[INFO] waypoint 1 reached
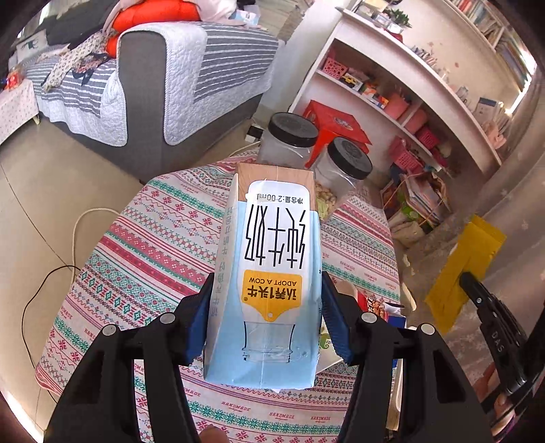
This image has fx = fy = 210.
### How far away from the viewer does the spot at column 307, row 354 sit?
82 millimeters

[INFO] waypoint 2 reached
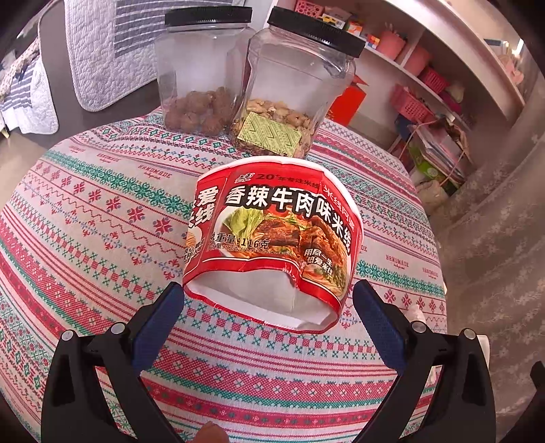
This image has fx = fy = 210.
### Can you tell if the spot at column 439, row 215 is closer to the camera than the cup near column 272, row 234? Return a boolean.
false

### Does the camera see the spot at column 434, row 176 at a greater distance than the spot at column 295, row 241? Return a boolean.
true

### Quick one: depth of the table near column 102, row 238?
136 millimeters

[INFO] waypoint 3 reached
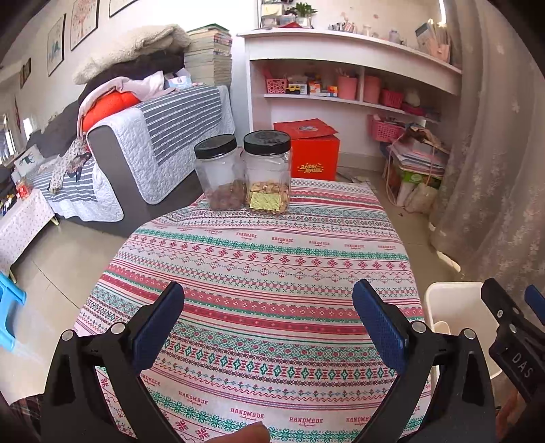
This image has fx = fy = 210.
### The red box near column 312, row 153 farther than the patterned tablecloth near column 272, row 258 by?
482 millimeters

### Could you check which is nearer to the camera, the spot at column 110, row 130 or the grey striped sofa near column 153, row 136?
the spot at column 110, row 130

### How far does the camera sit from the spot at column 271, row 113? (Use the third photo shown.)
1121 millimeters

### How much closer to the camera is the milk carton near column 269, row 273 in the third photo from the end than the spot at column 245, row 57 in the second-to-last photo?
60 millimeters

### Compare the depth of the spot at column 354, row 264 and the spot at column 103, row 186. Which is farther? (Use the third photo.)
the spot at column 103, row 186

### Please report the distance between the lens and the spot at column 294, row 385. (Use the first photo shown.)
75 millimeters

